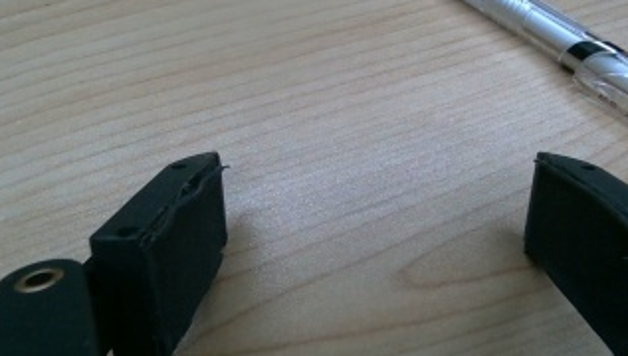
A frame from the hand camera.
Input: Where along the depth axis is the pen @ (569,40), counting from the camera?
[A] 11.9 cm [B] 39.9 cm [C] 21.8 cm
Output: [A]
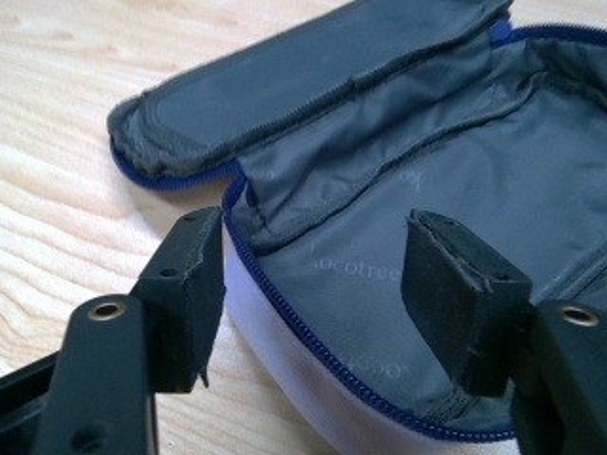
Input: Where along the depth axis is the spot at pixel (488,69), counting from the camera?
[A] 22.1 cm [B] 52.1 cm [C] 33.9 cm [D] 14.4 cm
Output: [A]
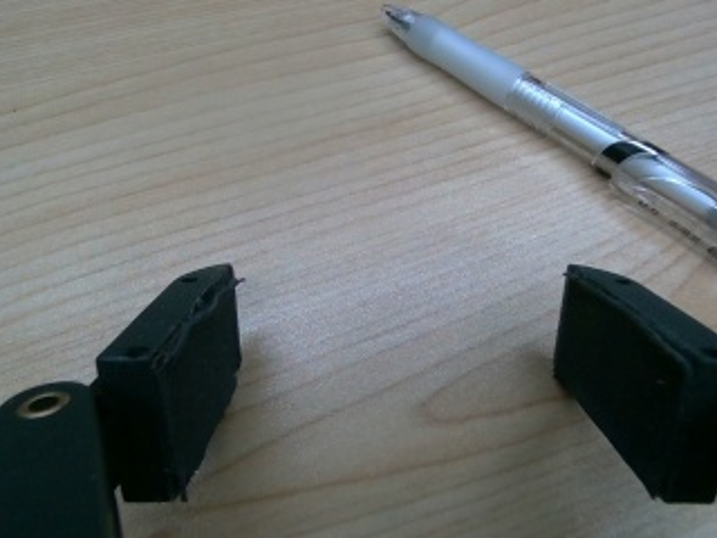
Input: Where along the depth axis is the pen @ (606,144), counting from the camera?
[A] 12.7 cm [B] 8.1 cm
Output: [A]
